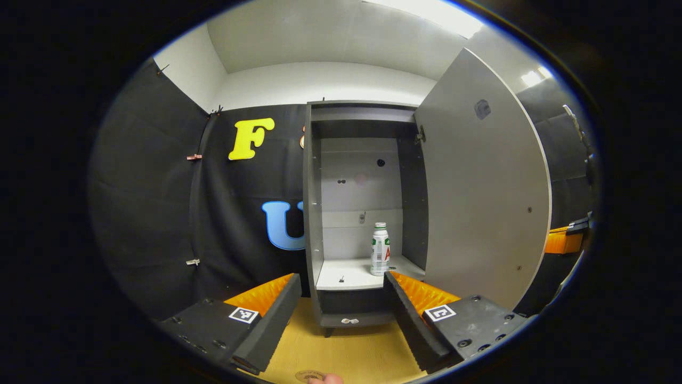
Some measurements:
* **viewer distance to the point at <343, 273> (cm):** 49.7
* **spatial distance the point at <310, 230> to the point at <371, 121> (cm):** 41.1
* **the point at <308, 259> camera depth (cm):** 40.3
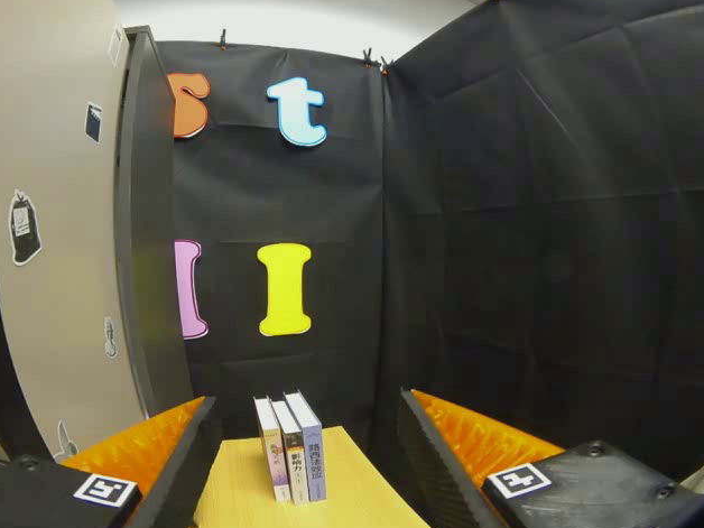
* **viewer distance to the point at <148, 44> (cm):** 34.5
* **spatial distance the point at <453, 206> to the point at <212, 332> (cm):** 74.0
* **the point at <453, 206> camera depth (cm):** 85.5
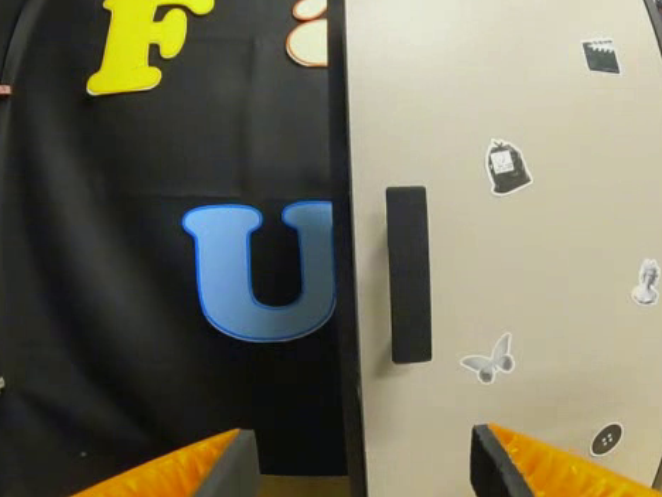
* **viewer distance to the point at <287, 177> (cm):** 81.1
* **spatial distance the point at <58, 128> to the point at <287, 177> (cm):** 50.4
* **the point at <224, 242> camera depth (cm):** 79.4
